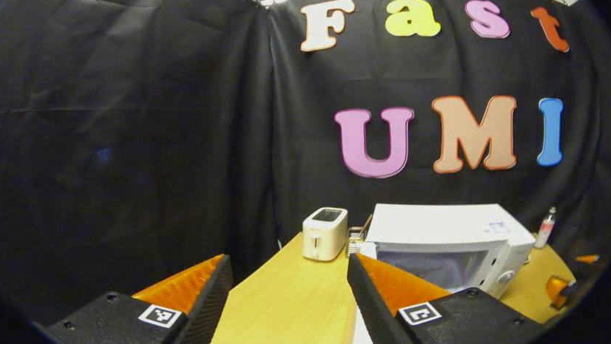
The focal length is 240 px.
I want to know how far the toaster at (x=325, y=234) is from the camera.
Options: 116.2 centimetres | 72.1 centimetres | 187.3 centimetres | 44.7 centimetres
72.1 centimetres
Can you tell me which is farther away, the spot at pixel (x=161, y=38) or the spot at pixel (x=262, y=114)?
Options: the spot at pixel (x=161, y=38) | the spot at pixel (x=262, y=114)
the spot at pixel (x=262, y=114)
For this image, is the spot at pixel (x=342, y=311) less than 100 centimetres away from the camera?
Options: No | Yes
Yes
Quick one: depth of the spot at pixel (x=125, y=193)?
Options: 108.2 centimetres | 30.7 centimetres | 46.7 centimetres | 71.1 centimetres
46.7 centimetres
